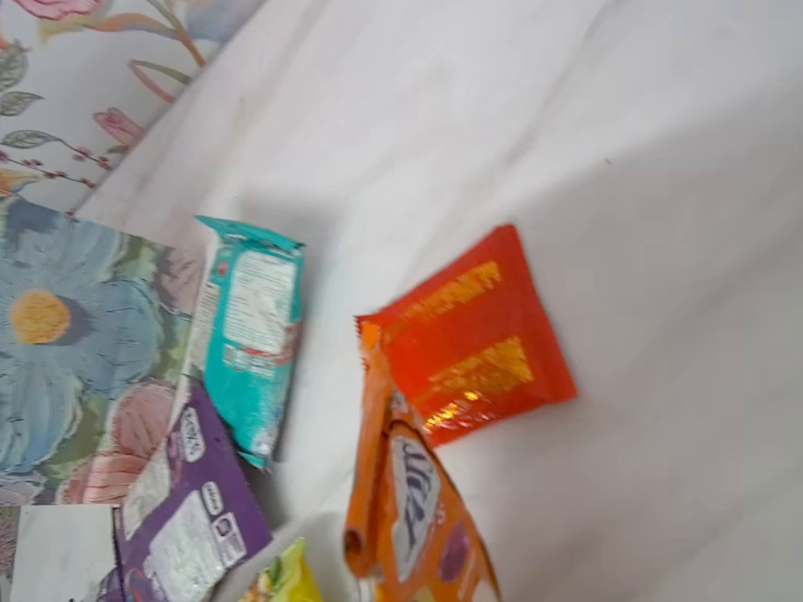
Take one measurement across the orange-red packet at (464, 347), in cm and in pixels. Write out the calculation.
Actual span ≈ 7.6 cm
Edges: (437, 274), (493, 424)
Span in pixels = √((493 − 437)² + (424 − 274)²) = 160 px
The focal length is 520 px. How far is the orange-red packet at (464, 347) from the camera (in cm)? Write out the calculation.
Distance from the camera = focal length × actual span ÷ span in pixels = 520 × 7.6 ÷ 160 = 24.7 cm
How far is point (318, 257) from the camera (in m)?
0.357
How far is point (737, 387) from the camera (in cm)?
18.4
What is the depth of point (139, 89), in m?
0.621
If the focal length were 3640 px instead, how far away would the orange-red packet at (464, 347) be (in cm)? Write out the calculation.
Distance from the camera = focal length × actual span ÷ span in pixels = 3640 × 7.6 ÷ 160 = 172.9 cm
